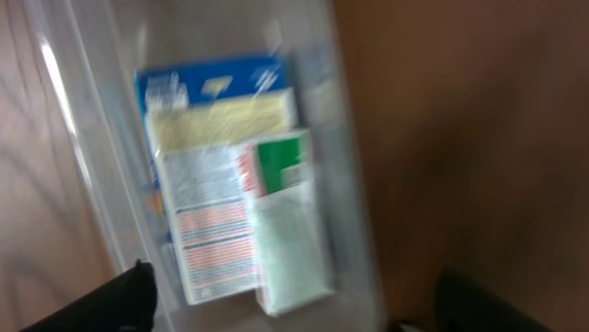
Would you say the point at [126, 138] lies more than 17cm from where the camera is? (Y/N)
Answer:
Y
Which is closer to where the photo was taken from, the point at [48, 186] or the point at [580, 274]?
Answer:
point at [48, 186]
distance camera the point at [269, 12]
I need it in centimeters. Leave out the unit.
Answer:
26.0
